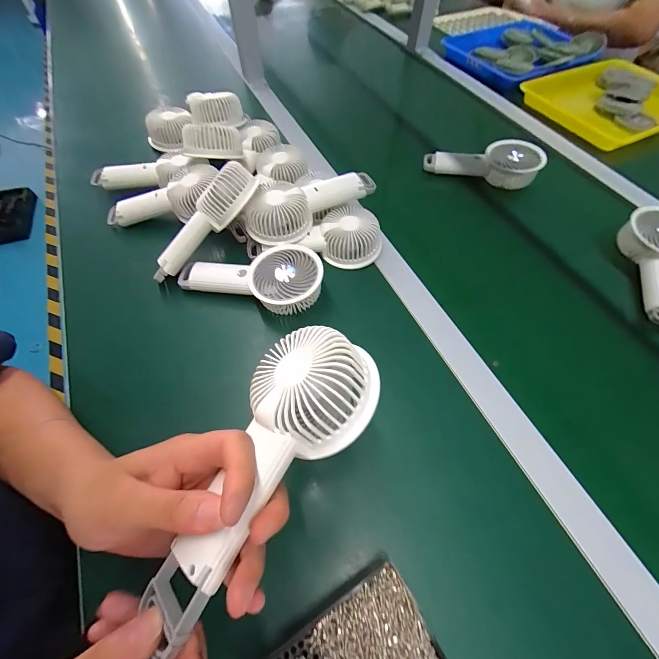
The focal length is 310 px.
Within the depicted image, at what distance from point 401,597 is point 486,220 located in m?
0.602

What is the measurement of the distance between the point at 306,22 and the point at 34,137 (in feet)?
5.340

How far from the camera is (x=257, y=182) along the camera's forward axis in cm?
39.5

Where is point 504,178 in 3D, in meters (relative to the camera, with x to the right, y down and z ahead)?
(0.293, -0.254, 0.520)

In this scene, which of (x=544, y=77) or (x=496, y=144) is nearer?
(x=496, y=144)

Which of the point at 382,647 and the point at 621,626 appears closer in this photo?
the point at 382,647

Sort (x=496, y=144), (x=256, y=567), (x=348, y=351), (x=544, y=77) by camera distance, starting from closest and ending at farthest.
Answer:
(x=256, y=567)
(x=348, y=351)
(x=496, y=144)
(x=544, y=77)

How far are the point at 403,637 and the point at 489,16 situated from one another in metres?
1.555

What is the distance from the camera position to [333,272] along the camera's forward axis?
429mm

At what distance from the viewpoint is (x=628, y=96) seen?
61.2cm

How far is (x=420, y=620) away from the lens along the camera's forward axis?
232mm

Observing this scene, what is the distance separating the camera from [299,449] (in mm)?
194

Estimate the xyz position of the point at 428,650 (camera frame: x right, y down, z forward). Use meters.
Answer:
(0.072, 0.232, 0.224)

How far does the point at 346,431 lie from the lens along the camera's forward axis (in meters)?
0.194

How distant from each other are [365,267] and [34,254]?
160.4 centimetres

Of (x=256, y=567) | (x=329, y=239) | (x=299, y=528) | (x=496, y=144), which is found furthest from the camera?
(x=496, y=144)

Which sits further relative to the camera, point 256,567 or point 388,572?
point 388,572

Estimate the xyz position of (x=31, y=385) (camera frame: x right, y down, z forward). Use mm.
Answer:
(-286, 53, 297)

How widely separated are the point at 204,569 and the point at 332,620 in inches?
5.45

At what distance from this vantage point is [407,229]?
2.228 ft

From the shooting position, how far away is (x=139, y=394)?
46.3cm

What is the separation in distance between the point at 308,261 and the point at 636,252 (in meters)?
0.454

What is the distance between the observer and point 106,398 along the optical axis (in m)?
0.462
